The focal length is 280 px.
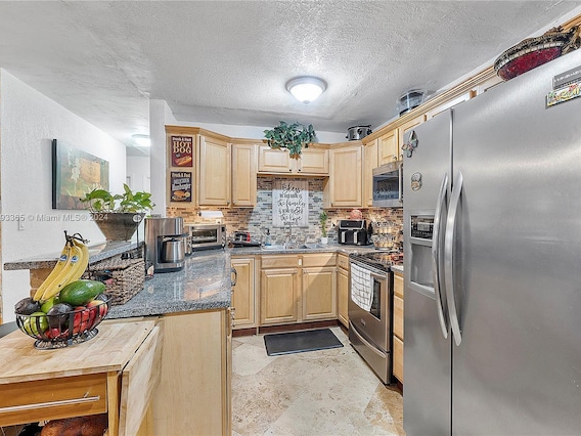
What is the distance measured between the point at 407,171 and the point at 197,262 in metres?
1.87

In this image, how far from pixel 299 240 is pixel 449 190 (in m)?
2.80

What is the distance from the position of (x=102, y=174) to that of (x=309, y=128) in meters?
3.37

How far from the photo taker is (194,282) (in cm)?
178

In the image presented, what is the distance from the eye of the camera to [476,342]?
3.78ft

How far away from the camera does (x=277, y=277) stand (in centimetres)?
327

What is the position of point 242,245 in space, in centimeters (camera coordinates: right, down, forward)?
(-59, 34, 358)

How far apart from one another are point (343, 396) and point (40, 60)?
143 inches

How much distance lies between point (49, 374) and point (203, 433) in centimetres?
80

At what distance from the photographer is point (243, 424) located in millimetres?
1876

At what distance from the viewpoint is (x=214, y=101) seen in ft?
10.0

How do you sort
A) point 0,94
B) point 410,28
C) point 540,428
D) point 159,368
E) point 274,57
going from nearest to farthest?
point 540,428, point 159,368, point 410,28, point 274,57, point 0,94

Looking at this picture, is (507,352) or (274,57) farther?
(274,57)

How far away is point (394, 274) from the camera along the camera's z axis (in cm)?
217

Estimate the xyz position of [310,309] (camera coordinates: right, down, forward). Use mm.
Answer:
(244, 1089, 3351)

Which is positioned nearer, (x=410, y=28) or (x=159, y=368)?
(x=159, y=368)

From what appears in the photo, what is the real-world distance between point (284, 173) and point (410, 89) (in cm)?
171

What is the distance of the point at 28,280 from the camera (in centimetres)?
288

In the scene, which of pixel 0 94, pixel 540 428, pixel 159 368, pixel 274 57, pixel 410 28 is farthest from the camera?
pixel 0 94

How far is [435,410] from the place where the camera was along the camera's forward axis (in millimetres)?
1421

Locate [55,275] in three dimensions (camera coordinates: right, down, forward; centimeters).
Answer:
(-91, 23, 116)

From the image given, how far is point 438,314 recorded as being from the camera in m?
1.35
